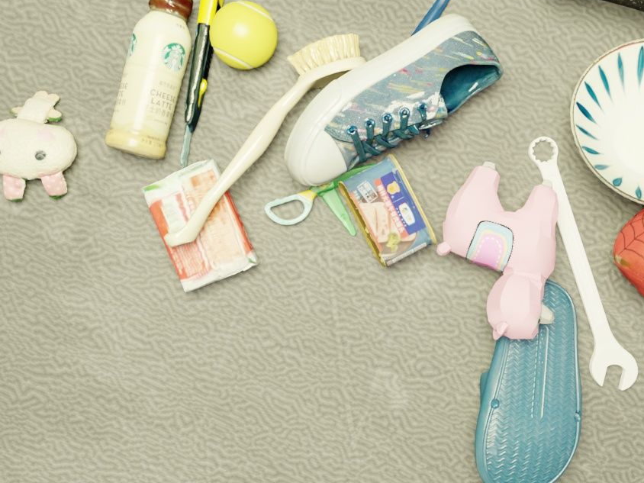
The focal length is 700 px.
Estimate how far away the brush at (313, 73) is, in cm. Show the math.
Edge pixels: (357, 35), (164, 237)
Actual size across the line of sight ≈ 26.8 cm
Size in the image = √((357 - 164)² + (237 - 35)²) = 279 px
Distance from the camera = focal length × actual size / size in the image = 700 × 26.8 / 279 = 67.2 cm
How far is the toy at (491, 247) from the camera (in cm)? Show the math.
Edge pixels: (492, 164), (493, 338)
Actual size across the line of sight ≈ 16.7 cm
Size in the image = √((493 - 492)² + (338 - 164)²) = 174 px
Distance from the camera = focal length × actual size / size in the image = 700 × 16.7 / 174 = 67.2 cm
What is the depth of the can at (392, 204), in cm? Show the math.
Edge pixels: (365, 169), (410, 255)
Actual size across the line of sight ≈ 9.5 cm
Size in the image = √((410 - 365)² + (255 - 169)²) = 97 px
Distance from the camera = focal length × actual size / size in the image = 700 × 9.5 / 97 = 68.6 cm
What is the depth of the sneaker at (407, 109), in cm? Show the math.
Edge pixels: (285, 161), (487, 43)
Actual size across the line of sight ≈ 22.2 cm
Size in the image = √((487 - 285)² + (161 - 43)²) = 234 px
Distance from the camera = focal length × actual size / size in the image = 700 × 22.2 / 234 = 66.4 cm
